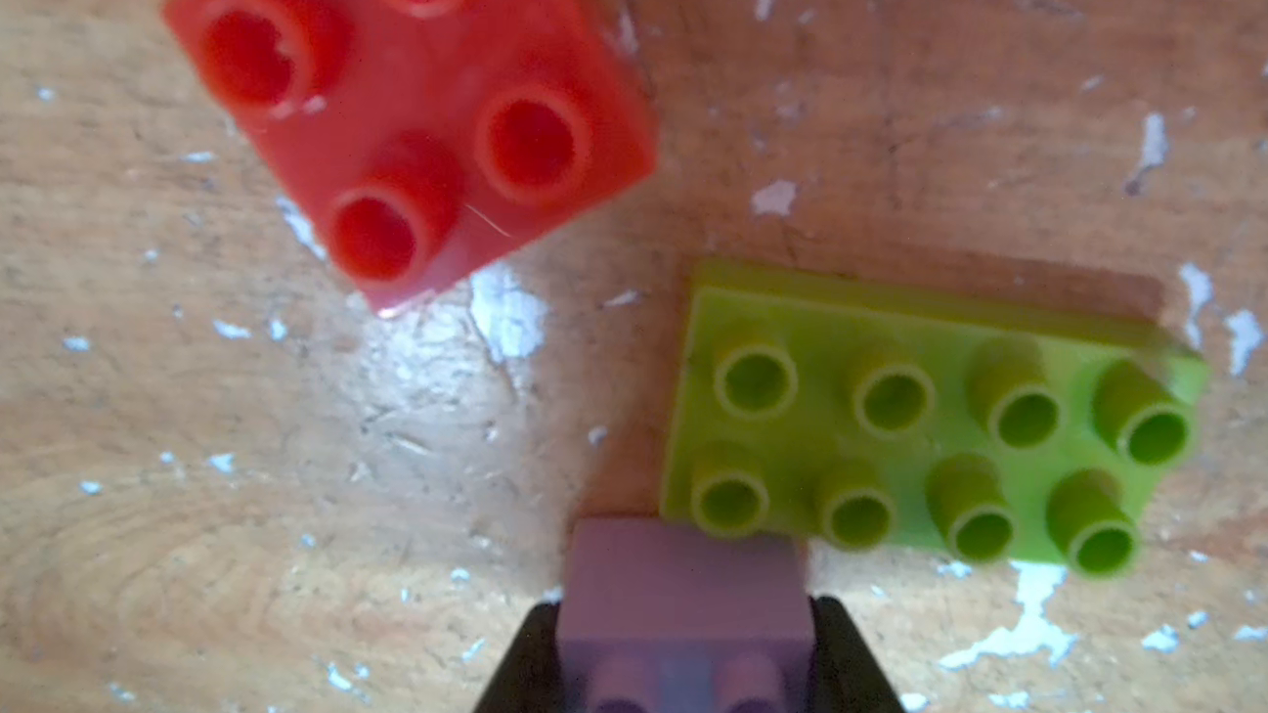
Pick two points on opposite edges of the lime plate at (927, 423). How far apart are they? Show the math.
Physical size: about 6.0 cm
Edges: (676, 390), (1173, 465)
Size in pixels = sqrt((1173 - 676)^2 + (465 - 390)^2) = 503 px
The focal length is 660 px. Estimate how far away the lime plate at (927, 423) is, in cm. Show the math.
Distance from the camera = focal length * physical size / size in pixels = 660 * 6.0 / 503 = 7.9 cm
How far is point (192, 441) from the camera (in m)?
0.09
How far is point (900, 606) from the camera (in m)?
0.11
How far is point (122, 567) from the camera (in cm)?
10.1
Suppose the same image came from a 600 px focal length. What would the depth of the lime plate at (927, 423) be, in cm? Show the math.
Distance from the camera = focal length * physical size / size in pixels = 600 * 6.0 / 503 = 7.2 cm
